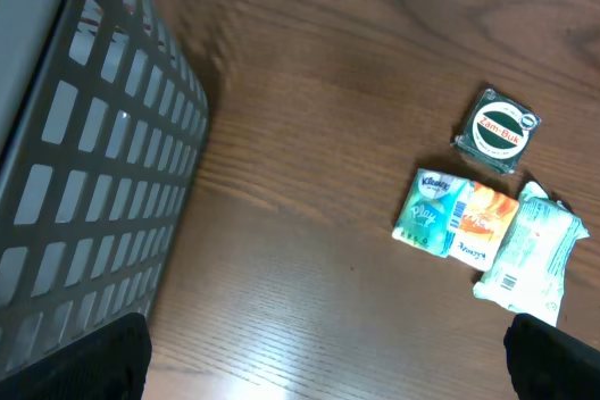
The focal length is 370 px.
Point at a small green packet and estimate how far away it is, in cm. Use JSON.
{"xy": [501, 124], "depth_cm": 35.8}
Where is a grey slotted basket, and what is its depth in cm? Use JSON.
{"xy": [65, 242], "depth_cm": 18.8}
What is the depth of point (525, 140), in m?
0.357
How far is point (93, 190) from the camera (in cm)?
20.0
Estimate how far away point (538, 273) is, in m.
0.344
